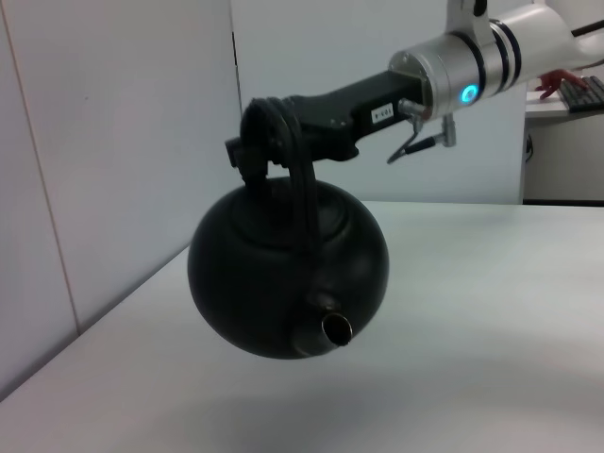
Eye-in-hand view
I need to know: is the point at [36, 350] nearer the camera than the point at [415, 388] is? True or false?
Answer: False
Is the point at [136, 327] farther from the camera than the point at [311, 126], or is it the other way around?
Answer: point at [136, 327]
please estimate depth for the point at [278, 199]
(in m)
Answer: 0.358
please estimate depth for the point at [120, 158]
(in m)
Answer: 0.613
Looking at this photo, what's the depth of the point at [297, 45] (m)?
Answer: 0.806
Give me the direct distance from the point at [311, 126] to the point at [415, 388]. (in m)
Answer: 0.224
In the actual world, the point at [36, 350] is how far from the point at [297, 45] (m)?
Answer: 0.519
